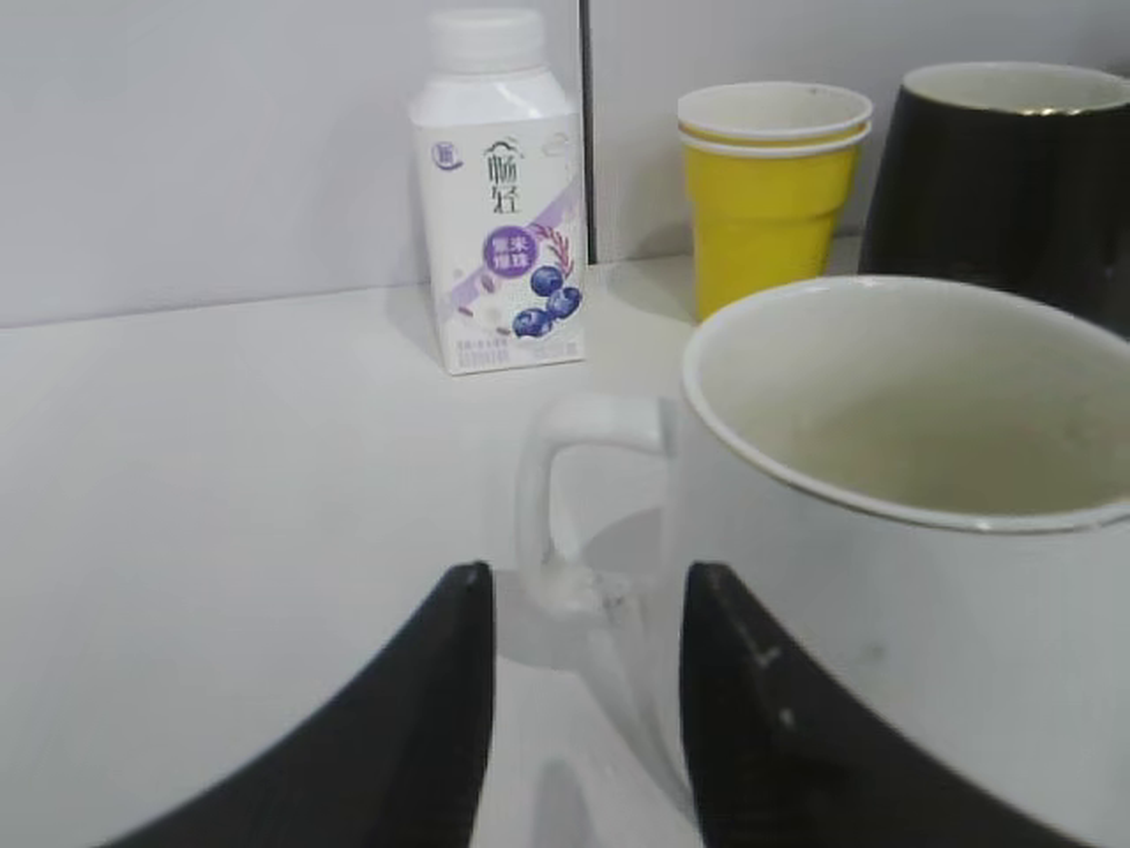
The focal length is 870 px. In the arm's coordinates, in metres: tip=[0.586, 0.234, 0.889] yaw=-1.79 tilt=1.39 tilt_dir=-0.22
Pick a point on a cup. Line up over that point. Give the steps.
Cup: pixel (920, 530)
Where the gripper would land: below the image
Gap right in the image ~ 0.044 m
Gap up in the image ~ 0.006 m
Image right, in the arm's axes = (cos(yaw), sin(yaw)) = (cos(-1.79), sin(-1.79)) = (-0.217, -0.976)
Image up, in the arm's axes = (-sin(yaw), cos(yaw)) = (0.976, -0.217)
Move = gap right * image right + gap up * image up = 0.044 * (-0.217, -0.976) + 0.006 * (0.976, -0.217) = (-0.004, -0.044) m
Goal = tip + move = (0.586, 0.234) + (-0.004, -0.044) = (0.582, 0.190) m
Length of the move = sqrt((-0.004)**2 + (-0.044)**2) = 0.044 m
Lined up before the move (within 0.02 m)? 0.044 >= 0.02, so no
